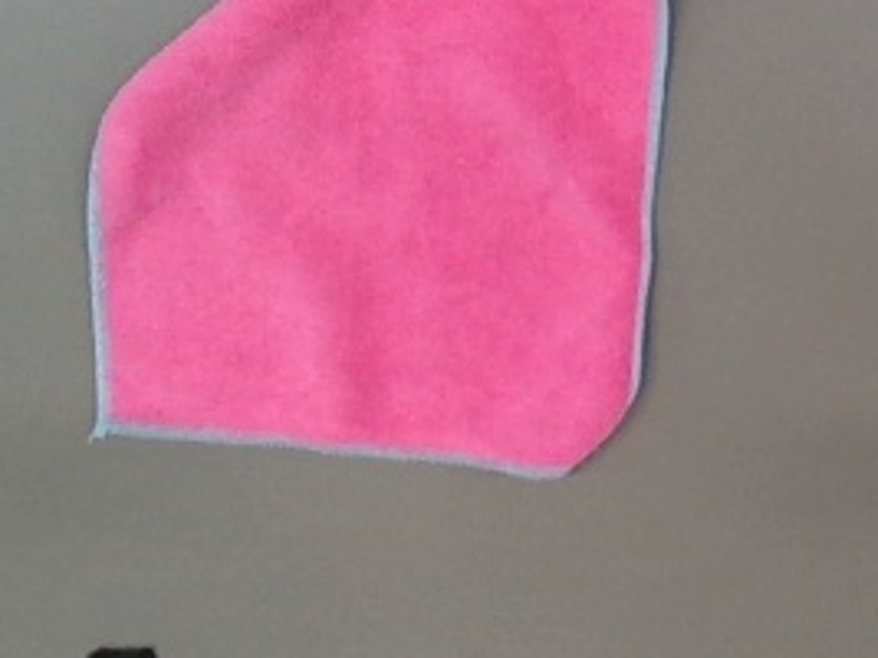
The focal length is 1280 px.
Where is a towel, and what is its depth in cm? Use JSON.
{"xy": [373, 189], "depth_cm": 53.8}
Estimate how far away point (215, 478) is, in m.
0.564
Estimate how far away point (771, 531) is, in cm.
56.6
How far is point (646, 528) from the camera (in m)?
0.566
